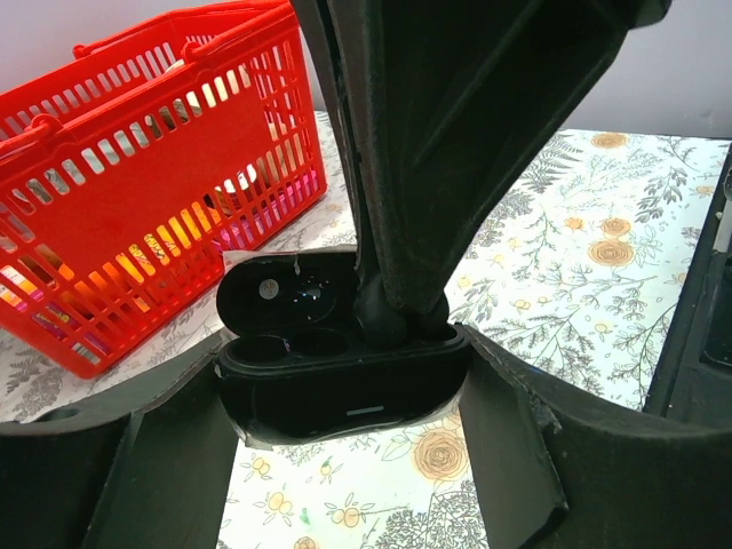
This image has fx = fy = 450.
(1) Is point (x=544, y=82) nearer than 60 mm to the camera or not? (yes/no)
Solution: no
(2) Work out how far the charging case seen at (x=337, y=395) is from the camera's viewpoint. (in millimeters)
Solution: 106 mm
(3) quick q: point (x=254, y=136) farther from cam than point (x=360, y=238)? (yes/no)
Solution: yes
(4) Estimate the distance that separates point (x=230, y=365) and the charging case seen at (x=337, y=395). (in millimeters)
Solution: 26 mm
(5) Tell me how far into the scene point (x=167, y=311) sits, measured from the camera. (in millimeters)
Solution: 506 mm
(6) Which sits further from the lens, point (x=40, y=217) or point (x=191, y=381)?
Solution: point (x=40, y=217)
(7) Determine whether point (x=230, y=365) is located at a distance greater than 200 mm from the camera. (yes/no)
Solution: no
